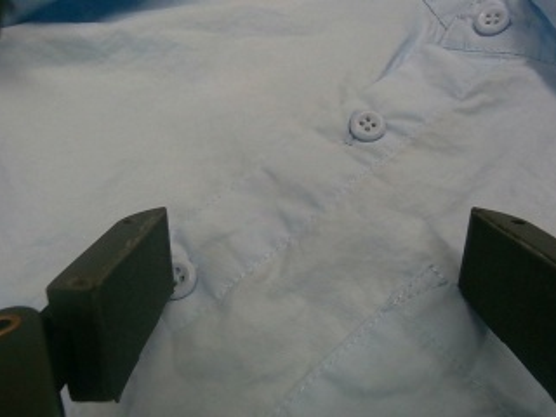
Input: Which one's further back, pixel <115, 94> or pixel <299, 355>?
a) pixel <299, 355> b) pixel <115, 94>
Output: b)
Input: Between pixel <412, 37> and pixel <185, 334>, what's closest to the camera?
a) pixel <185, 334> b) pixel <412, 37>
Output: a)
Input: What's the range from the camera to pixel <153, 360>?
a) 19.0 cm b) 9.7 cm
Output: b)
